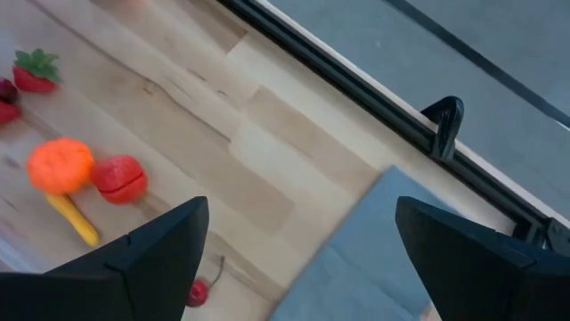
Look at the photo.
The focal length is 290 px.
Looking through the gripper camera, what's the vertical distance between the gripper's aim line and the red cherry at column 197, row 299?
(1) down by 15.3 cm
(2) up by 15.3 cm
1
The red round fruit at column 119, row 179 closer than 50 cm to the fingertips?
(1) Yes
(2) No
1
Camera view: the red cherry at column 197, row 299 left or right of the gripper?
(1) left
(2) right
1
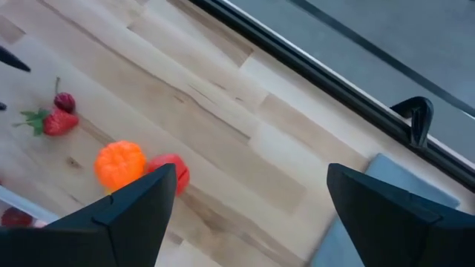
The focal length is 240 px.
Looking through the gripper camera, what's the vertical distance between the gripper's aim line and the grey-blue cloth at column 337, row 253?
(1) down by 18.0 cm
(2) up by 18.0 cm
1
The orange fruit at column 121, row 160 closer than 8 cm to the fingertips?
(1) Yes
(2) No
2
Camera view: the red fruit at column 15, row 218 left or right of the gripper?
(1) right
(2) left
2
